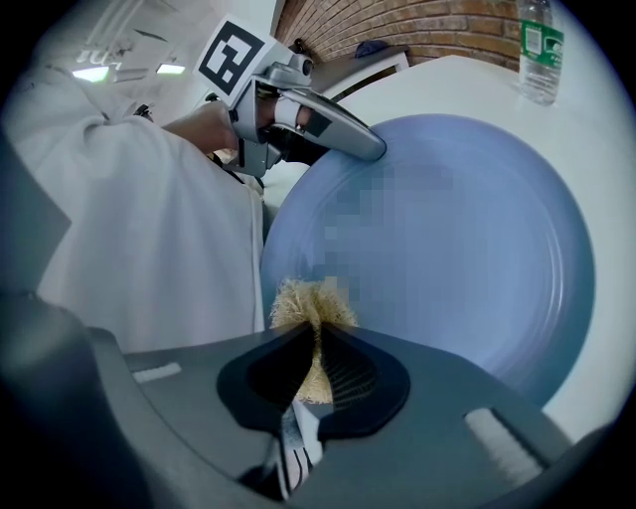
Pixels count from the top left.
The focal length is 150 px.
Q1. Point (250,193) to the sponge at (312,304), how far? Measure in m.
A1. Somewhere around 0.161 m.

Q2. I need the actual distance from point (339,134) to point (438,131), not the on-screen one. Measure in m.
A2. Somewhere around 0.092 m.

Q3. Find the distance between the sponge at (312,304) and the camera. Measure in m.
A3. Approximately 0.120 m.

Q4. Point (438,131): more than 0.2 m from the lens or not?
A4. no

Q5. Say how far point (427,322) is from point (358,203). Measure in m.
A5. The distance is about 0.117 m.

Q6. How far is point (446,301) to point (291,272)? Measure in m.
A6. approx 0.133 m

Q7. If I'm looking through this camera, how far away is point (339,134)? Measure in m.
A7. I'd estimate 0.111 m.

